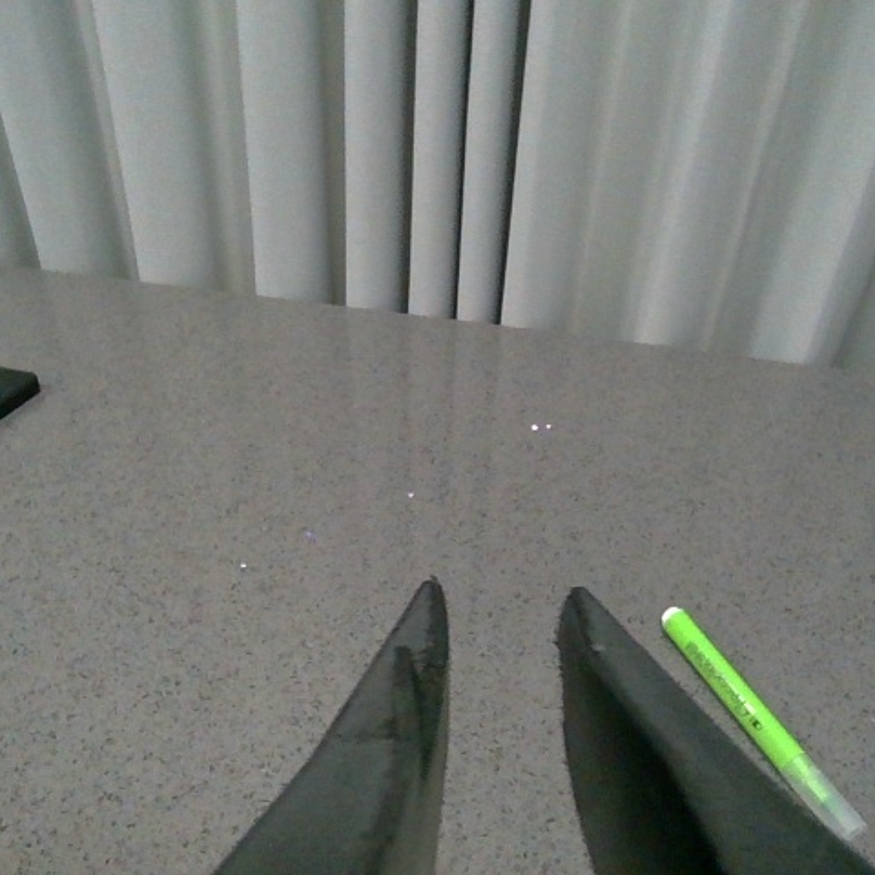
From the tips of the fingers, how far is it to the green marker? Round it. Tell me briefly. Measured at the fingertips, my distance to the green marker is 0.30 metres.
